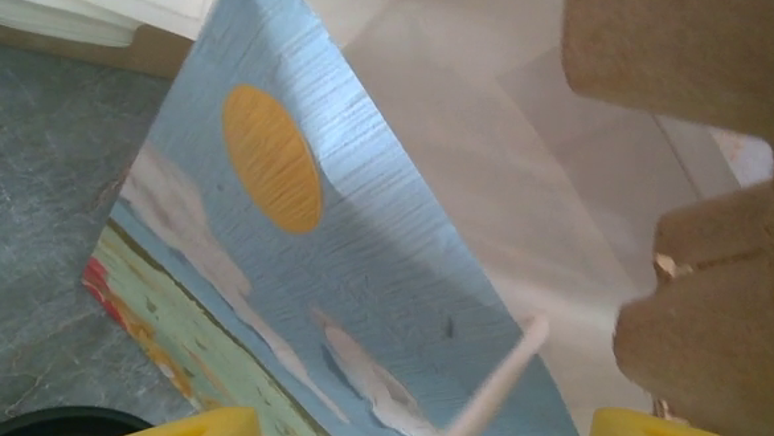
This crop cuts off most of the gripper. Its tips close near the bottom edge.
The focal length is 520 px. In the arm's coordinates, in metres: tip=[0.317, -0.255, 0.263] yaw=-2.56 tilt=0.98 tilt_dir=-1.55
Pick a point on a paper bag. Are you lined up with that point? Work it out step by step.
Paper bag: at (310, 214)
Spot straight below the gripper: (141, 422)
Gap right in the image ≈ -0.018 m (measured parallel to the ground, though from here the point appears right of the landing spot)
Gap up in the image ≈ 0.042 m
Image right, in the arm's axes = (cos(yaw), sin(yaw)) = (cos(-2.56), sin(-2.56)) = (-0.836, -0.549)
Image up, in the arm's axes = (-sin(yaw), cos(yaw)) = (0.549, -0.836)
Move = gap right * image right + gap up * image up = -0.018 * (-0.836, -0.549) + 0.042 * (0.549, -0.836) = (0.038, -0.025) m
Goal = tip + move = (0.317, -0.255) + (0.038, -0.025) = (0.355, -0.280) m
Length of the move = sqrt(0.038^2 + (-0.025)^2) = 0.045 m
Lined up (within 0.02 m)? 0.045 >= 0.02, so no
